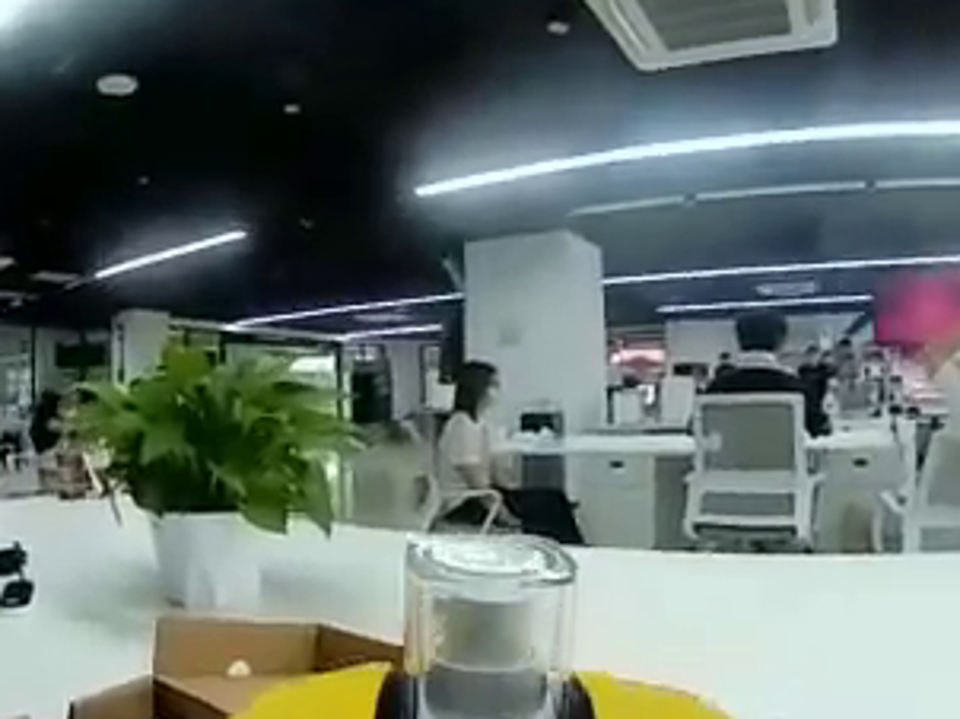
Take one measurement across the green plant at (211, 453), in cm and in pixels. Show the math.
True size: about 18.7 cm
Edges: (204, 511), (225, 359)
Size in pixels = sqrt((225 - 204)^2 + (511 - 359)^2) = 153 px
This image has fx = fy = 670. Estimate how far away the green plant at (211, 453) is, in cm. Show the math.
Distance from the camera = focal length * true size / size in pixels = 670 * 18.7 / 153 = 81.9 cm
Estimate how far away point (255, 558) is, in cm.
82.6
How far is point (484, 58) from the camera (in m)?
2.807
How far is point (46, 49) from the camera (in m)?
2.354
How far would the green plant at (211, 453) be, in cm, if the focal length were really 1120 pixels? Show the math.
Distance from the camera = focal length * true size / size in pixels = 1120 * 18.7 / 153 = 136.9 cm
